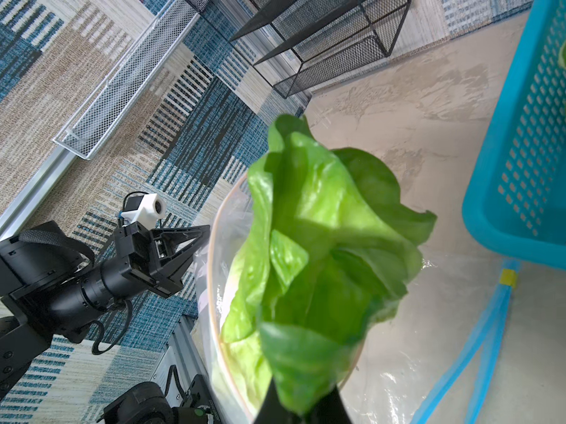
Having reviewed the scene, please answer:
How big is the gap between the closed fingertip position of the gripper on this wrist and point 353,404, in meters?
0.245

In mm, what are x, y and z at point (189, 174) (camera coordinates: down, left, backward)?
(-95, 246, -656)

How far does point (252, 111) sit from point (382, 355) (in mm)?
668

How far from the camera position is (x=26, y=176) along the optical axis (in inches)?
19.70

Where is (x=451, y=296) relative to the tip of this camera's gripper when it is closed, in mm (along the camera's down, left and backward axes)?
(36, -174, -149)

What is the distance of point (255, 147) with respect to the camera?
2.454ft

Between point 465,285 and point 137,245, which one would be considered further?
point 137,245

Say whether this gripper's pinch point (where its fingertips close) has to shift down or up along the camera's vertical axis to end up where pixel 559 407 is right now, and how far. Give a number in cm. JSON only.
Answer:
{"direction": "down", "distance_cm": 8.7}

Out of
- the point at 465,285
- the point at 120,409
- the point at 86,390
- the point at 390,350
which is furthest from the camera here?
the point at 86,390

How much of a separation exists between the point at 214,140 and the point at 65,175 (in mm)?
321

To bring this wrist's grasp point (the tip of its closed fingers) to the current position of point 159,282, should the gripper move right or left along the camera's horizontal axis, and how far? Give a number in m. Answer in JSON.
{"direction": "left", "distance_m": 0.170}

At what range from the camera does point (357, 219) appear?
0.272ft

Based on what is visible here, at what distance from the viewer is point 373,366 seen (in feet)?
0.886

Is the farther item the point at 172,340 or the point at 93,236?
the point at 172,340

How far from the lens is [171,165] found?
0.632 metres

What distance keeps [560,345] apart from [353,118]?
18.38 inches

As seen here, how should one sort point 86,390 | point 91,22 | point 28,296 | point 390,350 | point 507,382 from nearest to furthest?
point 507,382 → point 390,350 → point 28,296 → point 91,22 → point 86,390

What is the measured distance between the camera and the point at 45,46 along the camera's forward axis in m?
0.487

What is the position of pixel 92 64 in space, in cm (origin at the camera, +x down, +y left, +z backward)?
(-28.7, 39.5, -52.7)

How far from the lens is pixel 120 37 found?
1.784 feet

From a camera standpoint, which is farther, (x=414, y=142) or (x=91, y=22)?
(x=91, y=22)

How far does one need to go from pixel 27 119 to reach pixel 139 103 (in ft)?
0.621

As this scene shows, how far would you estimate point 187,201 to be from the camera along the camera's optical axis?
0.664 metres

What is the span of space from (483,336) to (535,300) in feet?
0.175

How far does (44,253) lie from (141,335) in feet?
1.442

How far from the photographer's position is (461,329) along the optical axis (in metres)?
0.225

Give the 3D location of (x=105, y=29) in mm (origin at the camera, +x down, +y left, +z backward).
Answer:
(-359, 370, -529)
